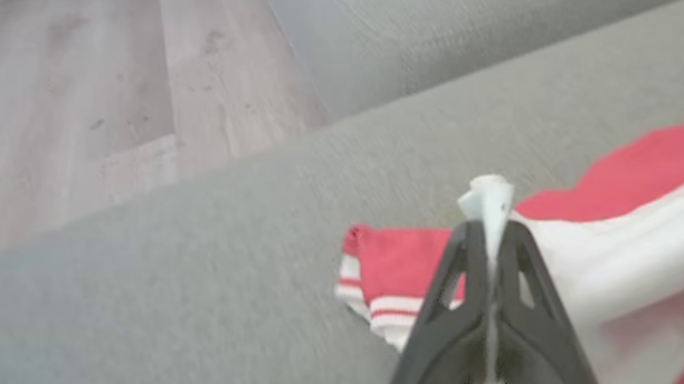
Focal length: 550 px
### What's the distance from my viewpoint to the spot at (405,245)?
about 20.0 cm

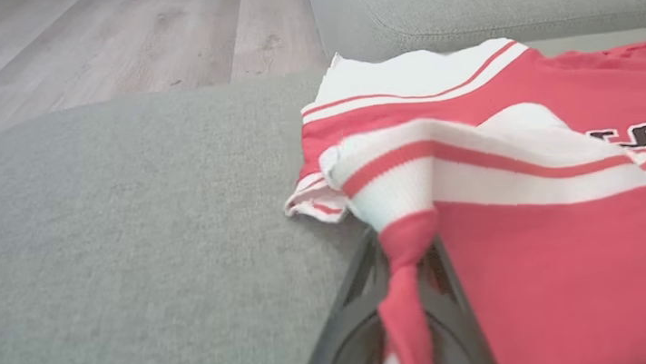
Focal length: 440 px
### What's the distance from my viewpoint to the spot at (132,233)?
about 21.9 cm

